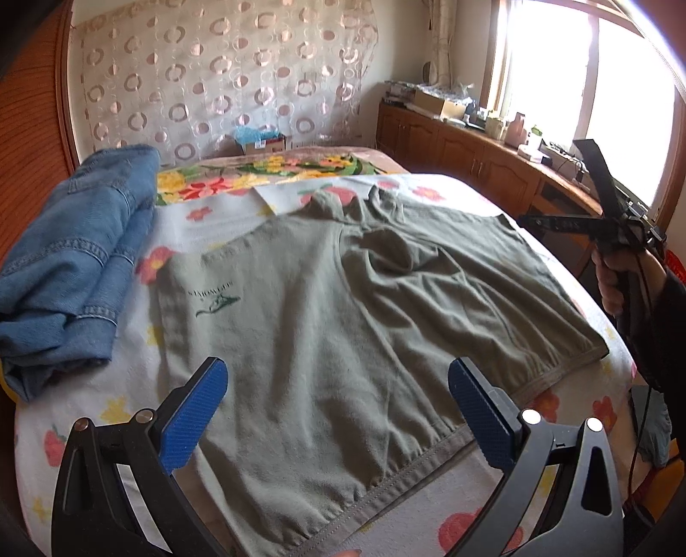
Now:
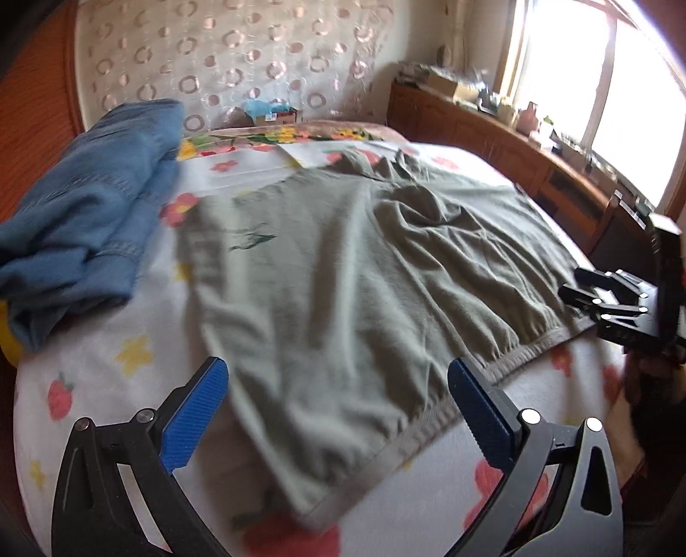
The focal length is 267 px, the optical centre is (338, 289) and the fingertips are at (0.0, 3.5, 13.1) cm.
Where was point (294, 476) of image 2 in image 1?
[252, 539]
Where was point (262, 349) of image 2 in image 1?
[222, 419]
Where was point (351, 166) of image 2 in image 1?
[321, 210]
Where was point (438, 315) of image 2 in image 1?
[405, 377]
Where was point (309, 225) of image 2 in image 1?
[274, 283]
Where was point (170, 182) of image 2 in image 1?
[147, 233]
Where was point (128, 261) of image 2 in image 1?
[105, 323]
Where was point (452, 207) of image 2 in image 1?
[427, 249]
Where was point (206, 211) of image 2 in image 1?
[175, 271]
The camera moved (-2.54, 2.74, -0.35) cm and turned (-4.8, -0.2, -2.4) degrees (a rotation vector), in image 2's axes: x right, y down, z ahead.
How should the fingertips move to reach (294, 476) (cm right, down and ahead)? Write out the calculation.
In image 1: (252, 539)
Lens distortion: too large to triangulate
Depth by eye ≈ 9.3 cm
Right of the camera ≈ -1.9 cm
Down from the camera ≈ 8.1 cm
From the fingertips = (right, down, depth) − fingertips = (-1.9, 8.1, 9.3) − (0.0, 3.5, 13.1) = (-1.9, 4.6, -3.8) cm
Between the fingers? no
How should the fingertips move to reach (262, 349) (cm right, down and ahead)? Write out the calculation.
In image 1: (222, 419)
Lens distortion: too large to triangulate
Depth by eye ≈ 13.6 cm
Right of the camera ≈ -4.1 cm
Down from the camera ≈ 3.2 cm
From the fingertips = (right, down, depth) − fingertips = (-4.1, 3.2, 13.6) − (0.0, 3.5, 13.1) = (-4.1, -0.3, 0.5) cm
Between the fingers? maybe
